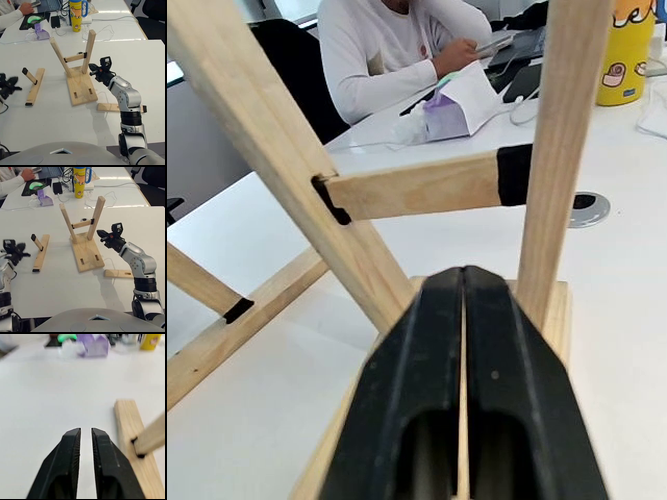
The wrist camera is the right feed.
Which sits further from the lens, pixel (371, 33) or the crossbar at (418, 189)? pixel (371, 33)
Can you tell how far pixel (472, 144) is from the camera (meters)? 0.525
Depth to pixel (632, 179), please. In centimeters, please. 31.0
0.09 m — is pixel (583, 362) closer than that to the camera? no
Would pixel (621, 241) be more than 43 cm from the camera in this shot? no
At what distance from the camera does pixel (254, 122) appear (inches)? 6.5
